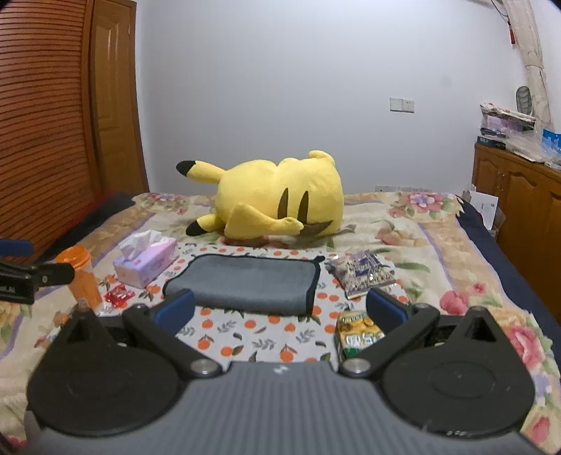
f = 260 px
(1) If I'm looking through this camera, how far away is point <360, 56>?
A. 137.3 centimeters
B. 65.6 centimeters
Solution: A
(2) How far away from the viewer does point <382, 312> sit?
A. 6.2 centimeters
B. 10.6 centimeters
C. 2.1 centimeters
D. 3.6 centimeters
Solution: B
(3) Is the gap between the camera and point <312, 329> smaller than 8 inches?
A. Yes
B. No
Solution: B
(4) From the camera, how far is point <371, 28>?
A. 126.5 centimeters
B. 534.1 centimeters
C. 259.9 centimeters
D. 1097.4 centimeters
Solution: A
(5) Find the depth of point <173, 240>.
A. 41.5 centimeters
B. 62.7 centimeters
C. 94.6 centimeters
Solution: B
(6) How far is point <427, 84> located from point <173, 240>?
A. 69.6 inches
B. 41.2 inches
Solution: A
